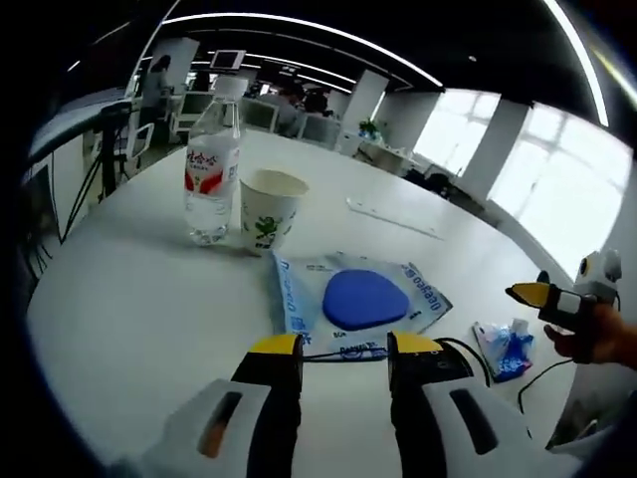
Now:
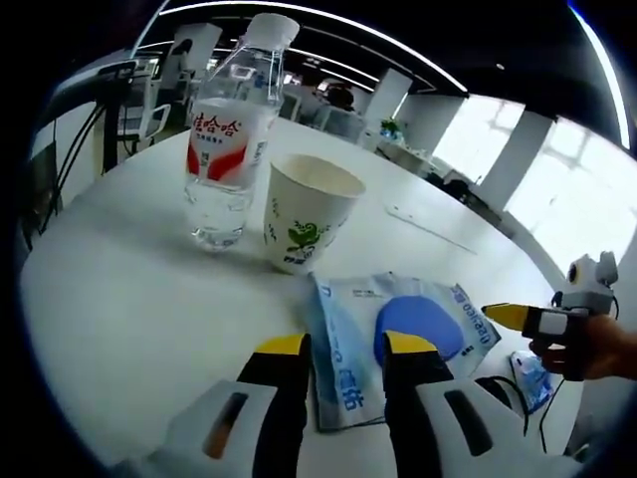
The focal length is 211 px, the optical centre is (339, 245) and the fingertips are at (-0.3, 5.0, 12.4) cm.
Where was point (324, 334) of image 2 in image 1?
[279, 292]
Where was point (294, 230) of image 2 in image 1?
[259, 223]
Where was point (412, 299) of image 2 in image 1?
[359, 272]
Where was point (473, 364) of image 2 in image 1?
[421, 326]
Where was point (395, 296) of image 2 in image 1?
[343, 269]
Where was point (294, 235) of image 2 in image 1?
[259, 226]
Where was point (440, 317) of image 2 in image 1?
[387, 287]
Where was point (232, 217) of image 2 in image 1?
[218, 218]
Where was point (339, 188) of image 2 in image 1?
[289, 191]
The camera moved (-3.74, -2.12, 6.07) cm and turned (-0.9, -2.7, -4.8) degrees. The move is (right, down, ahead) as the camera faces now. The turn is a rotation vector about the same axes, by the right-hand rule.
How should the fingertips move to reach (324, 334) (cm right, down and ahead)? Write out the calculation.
In image 1: (279, 292)
Lens distortion: small
Without the rotation = (279, 292) rotated by (0.9, 2.7, 4.8) degrees = (286, 283)
Disparity in y = 283 - 334 = -51 px
Pixels from centre = 283 - 245 = 38 px
Depth = (focal length · move down - pixels from centre · move ahead) / disparity = (211 · (-2.12) - 38 · 6.07) / (-51) = (-447.32 - 230.66) / (-51) = -677.98 / (-51) = 13.3 cm
Right of the camera ≈ -1.0 cm
Down from the camera ≈ 6.0 cm
Offset = (right, down, depth) - fingertips = (-1.0, 6.0, 13.3) - (-0.3, 5.0, 12.4) = (-0.7, 1.0, 0.9) cm
Between the fingers? maybe
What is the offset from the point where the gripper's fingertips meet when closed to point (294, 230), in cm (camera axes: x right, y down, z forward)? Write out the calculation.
In image 1: (259, 223)
Lens distortion: too large to triangulate
Depth by eye ≈ 14.0 cm
Right of the camera = (x - centre x) · depth / focal length = (294 - 339) · 14.0 / 211 = -3.0 cm
Down from the camera = (y - centre y) · depth / focal length = (230 - 245) · 14.0 / 211 = -1.0 cm
Offset = (right, down, depth) - fingertips = (-3.0, -1.0, 14.0) - (-0.3, 5.0, 12.4) = (-2.7, -6.0, 1.6) cm
Between the fingers? no
